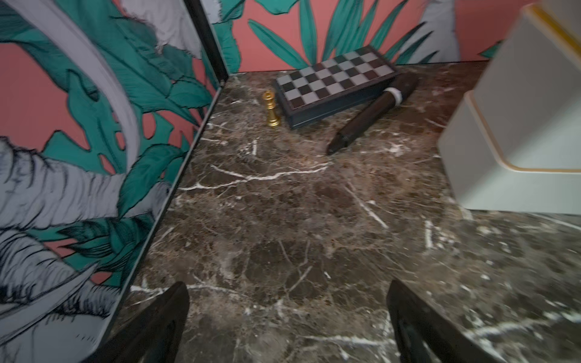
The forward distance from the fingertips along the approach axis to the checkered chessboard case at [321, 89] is 0.387 meters.
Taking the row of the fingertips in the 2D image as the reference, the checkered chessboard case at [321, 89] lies above it.
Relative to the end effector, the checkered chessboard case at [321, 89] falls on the right.
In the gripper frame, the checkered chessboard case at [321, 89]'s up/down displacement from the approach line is 0.047 meters up.
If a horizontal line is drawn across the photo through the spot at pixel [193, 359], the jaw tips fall above it.
